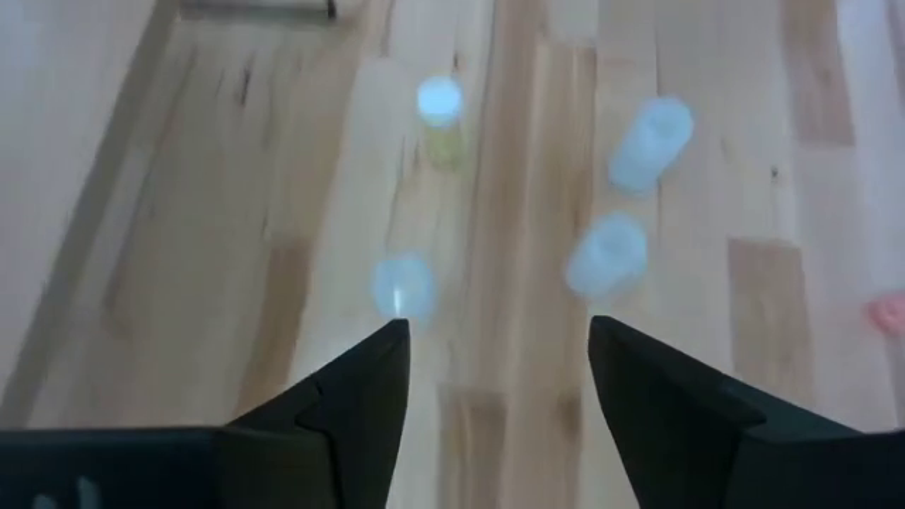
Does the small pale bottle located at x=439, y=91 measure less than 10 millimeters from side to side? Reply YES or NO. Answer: NO.
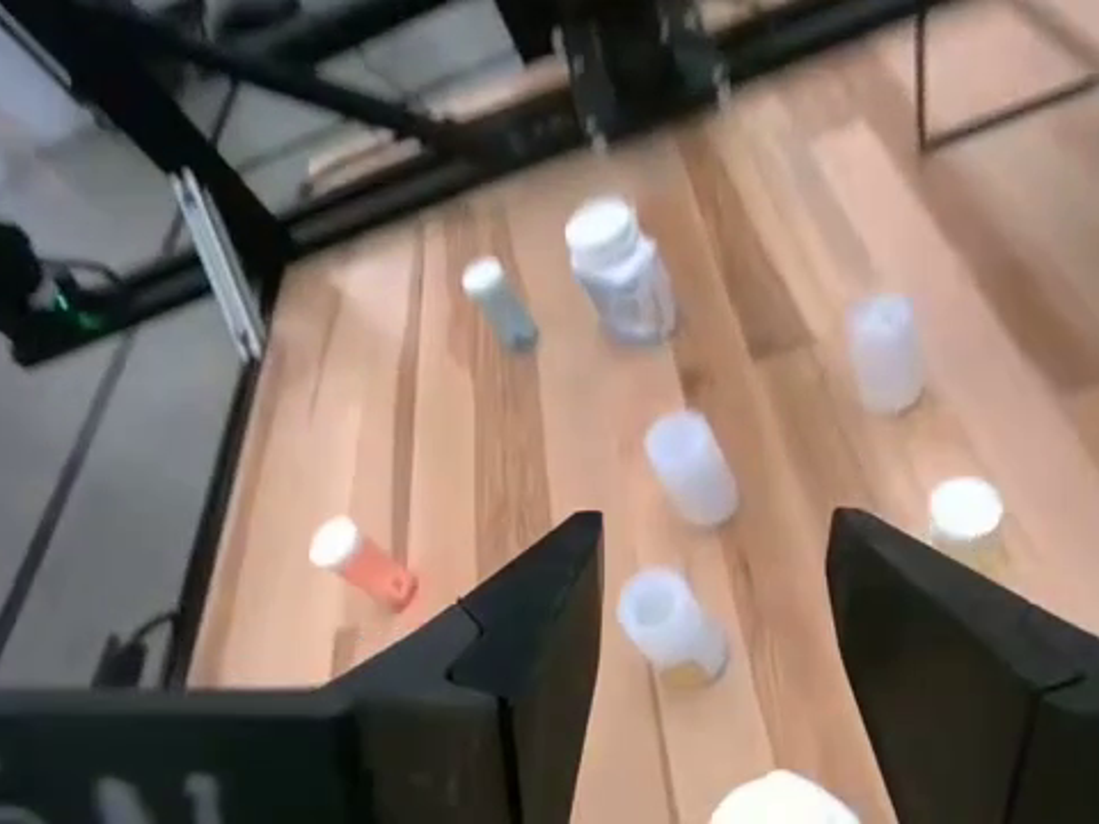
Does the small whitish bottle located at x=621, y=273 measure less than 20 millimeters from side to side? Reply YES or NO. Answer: NO.
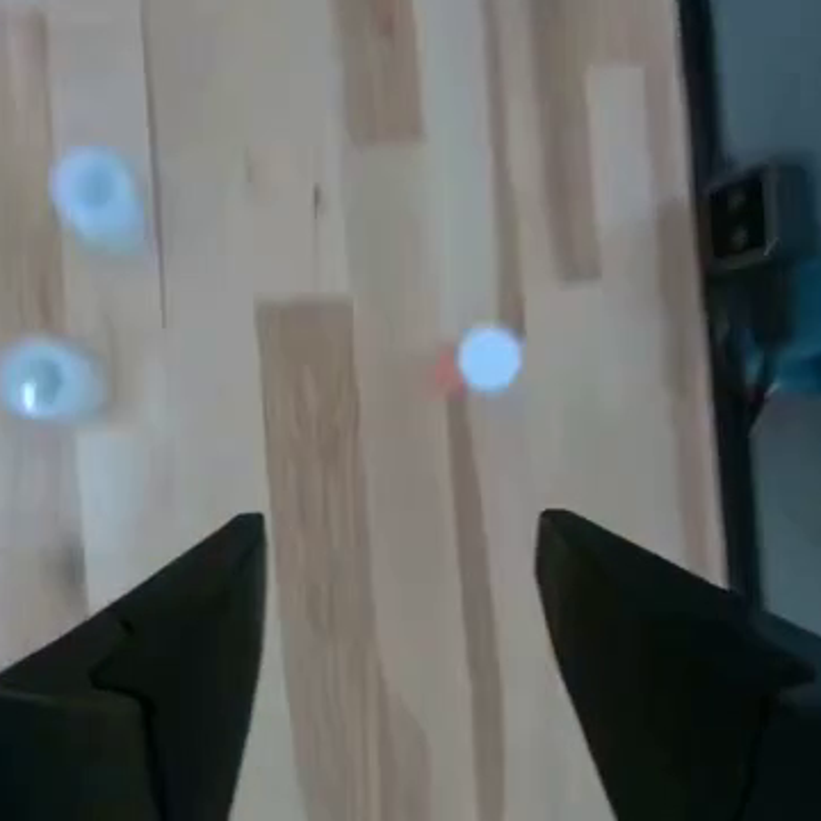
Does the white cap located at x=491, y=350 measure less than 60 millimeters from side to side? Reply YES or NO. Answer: YES.
